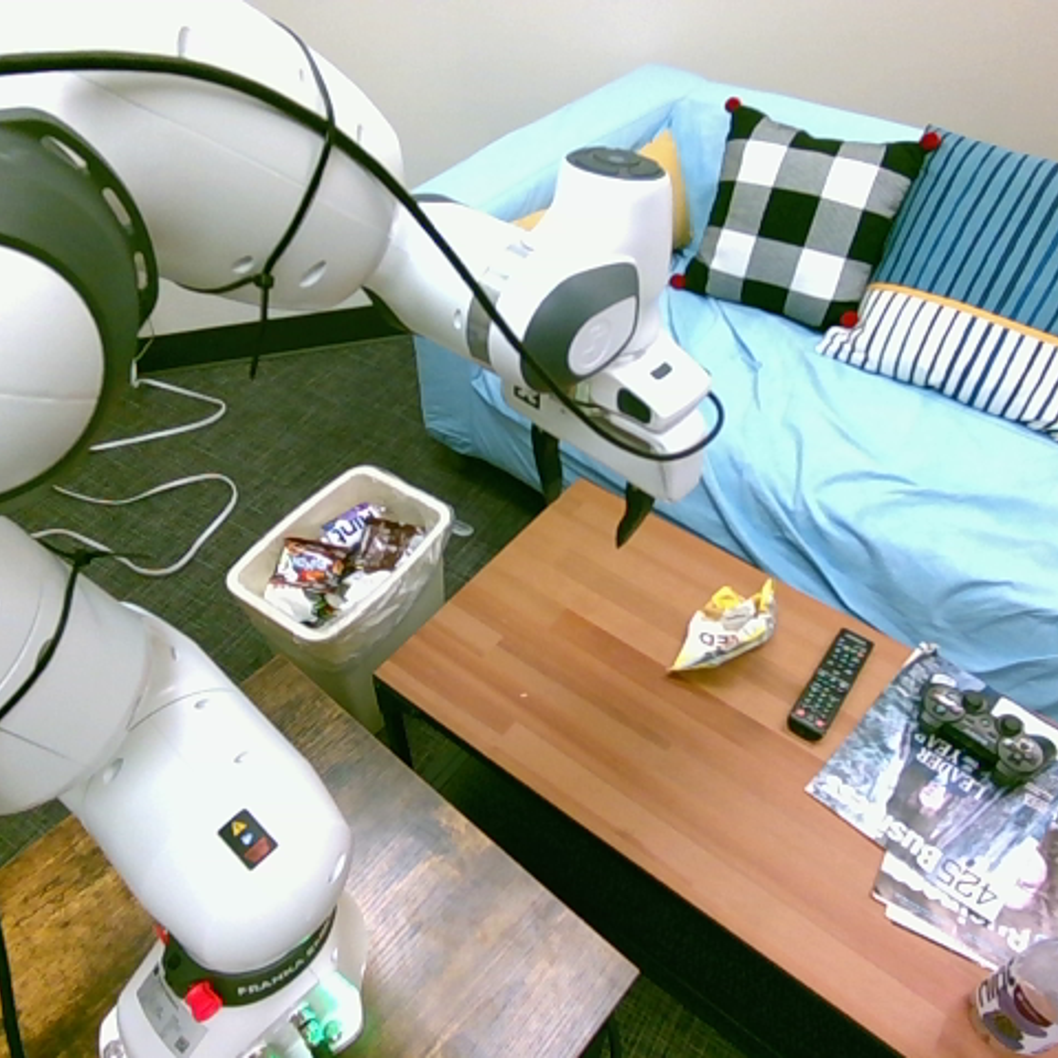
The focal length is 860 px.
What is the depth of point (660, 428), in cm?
65.7
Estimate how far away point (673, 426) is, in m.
0.661
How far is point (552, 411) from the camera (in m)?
0.752
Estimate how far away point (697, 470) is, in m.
0.702
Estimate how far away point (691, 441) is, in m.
0.674
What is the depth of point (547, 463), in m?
0.812
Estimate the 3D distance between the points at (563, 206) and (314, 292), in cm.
24.5
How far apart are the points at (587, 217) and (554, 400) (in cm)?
20.8
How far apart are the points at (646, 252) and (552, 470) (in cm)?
26.7
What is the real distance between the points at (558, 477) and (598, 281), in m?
0.304
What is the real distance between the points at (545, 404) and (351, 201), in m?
0.422
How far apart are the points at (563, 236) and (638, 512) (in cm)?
29.3
